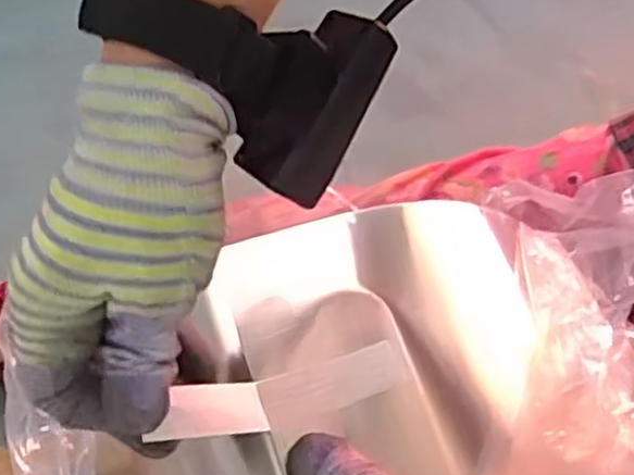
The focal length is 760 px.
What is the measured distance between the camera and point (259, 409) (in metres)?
0.291

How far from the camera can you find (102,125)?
9.32 inches

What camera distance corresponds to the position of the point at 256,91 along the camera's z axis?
0.254 metres

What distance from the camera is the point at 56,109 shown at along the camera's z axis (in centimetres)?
105.5

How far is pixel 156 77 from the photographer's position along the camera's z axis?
23.4 centimetres

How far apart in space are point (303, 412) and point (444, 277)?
99 mm

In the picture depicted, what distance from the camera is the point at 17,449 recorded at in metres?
0.340

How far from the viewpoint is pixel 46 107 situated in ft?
3.491

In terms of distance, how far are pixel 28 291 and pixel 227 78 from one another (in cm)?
9.3

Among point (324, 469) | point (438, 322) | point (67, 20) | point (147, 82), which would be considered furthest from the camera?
point (67, 20)

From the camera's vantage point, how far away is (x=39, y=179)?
0.995 metres

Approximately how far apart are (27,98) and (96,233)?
950mm

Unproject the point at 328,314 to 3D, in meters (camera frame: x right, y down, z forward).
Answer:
(0.005, 0.033, 0.323)

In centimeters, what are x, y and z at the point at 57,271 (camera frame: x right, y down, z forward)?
(-8.0, 1.0, 23.4)

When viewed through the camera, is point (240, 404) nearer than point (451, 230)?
Yes

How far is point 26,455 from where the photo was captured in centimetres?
33.9

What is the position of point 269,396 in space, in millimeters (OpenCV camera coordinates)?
(-19, 62, 297)

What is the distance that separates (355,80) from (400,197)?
0.227 meters

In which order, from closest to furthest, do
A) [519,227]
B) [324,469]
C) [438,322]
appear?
1. [324,469]
2. [438,322]
3. [519,227]

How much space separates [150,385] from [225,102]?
0.318 ft

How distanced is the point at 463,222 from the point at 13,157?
81.4 centimetres

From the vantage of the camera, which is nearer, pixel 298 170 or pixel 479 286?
pixel 298 170

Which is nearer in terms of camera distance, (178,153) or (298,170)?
(178,153)
